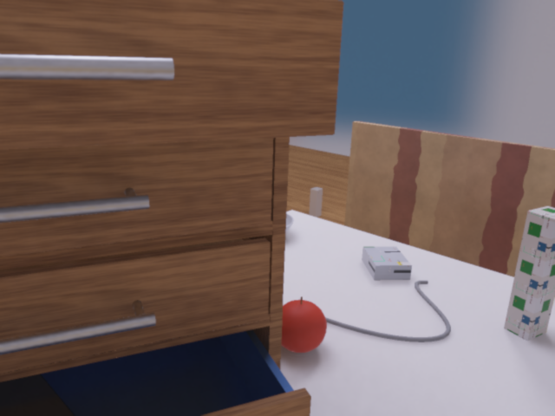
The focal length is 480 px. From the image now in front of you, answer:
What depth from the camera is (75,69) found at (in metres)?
0.222

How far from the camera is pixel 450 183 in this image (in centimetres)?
118.3

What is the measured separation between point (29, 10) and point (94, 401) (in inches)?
16.24

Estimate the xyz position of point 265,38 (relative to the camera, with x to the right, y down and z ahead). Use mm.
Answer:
(-7, -102, 290)

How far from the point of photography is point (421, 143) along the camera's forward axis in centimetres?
121.1

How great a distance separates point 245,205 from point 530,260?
43.8 cm

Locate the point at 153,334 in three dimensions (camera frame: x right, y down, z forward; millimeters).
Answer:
(-113, 115, 438)

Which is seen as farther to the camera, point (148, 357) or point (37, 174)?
point (148, 357)

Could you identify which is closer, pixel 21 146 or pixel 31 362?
pixel 21 146

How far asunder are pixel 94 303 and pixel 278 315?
0.187 meters

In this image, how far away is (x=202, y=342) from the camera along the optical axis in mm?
616

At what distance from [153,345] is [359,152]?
0.990m

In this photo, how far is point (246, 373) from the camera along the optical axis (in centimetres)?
53.5

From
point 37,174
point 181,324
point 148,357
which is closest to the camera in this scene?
point 37,174

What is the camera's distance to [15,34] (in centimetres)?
23.8

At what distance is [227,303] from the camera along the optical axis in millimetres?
460

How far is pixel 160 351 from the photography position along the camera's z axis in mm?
596
